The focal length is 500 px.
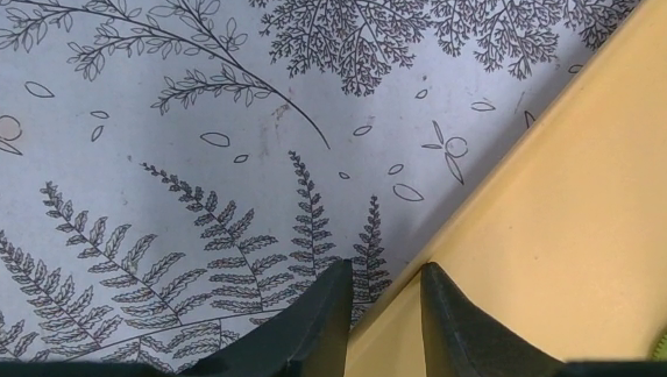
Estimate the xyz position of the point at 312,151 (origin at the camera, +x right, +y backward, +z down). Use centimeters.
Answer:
(-0.6, -15.4, -1.1)

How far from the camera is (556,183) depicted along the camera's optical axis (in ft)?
0.49

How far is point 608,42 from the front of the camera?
0.15 m

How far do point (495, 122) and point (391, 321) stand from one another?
69mm

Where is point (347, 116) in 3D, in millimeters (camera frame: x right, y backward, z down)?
(5, -154, -22)

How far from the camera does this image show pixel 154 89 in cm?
15.5

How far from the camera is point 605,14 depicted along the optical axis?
0.15 metres

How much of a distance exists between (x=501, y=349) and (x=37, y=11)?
6.12 inches

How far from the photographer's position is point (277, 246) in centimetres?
15.5

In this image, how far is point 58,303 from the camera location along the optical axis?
15.7 cm

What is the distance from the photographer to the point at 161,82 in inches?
6.10

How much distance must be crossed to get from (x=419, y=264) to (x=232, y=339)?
0.202 feet

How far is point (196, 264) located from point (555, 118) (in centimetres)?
11.9

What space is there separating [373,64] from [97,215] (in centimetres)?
9.3

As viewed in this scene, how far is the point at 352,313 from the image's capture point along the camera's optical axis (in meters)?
0.15

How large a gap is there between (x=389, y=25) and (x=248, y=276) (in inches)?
3.44

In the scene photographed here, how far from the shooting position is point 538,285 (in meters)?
0.15

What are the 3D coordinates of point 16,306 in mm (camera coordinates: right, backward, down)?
(-92, -157, 35)
